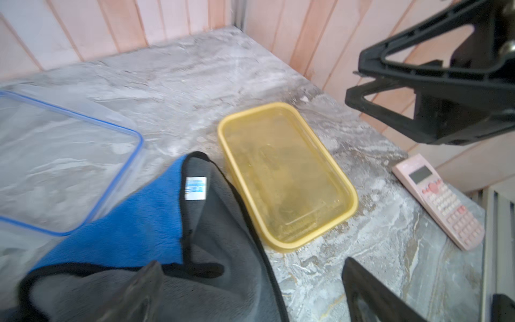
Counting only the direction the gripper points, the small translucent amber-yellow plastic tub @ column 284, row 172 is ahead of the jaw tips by 8 inches.
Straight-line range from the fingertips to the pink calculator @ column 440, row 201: 15 inches.
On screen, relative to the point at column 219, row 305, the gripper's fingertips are higher.
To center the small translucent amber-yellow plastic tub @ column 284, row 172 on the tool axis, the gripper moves 2 inches to the right and 2 inches down.
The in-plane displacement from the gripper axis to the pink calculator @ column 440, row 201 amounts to 13 inches to the right and 4 inches down.
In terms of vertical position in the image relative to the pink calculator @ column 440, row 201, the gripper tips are further down.
